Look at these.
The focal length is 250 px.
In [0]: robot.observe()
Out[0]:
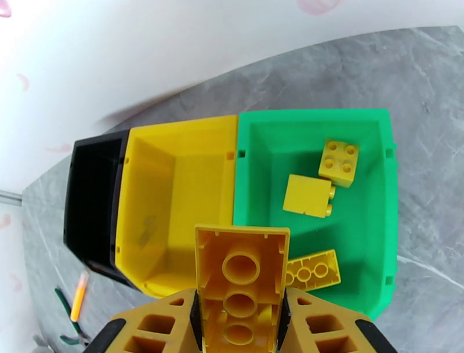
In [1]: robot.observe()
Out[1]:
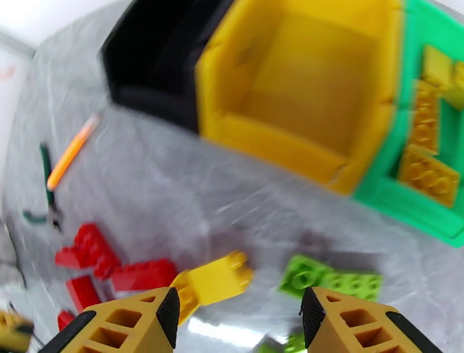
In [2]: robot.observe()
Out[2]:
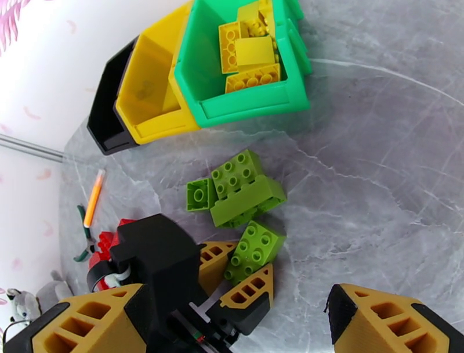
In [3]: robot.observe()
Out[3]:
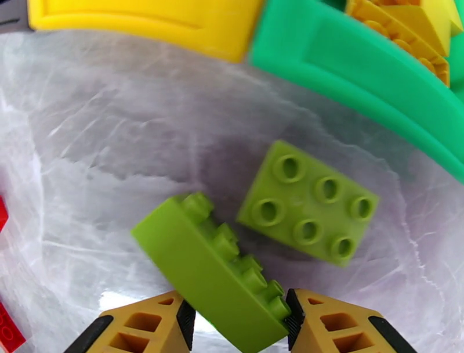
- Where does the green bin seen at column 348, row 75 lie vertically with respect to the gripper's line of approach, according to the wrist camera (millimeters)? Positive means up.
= +83
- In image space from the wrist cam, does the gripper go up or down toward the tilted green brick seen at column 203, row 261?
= up
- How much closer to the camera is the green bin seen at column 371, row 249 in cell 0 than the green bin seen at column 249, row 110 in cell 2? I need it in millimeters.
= 44
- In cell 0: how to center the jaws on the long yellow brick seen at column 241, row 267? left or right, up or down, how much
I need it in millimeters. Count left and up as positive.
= [+1, +20]
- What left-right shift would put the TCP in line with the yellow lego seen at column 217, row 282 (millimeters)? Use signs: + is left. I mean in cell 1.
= +19
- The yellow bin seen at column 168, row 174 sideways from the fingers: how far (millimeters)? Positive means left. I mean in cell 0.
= +85
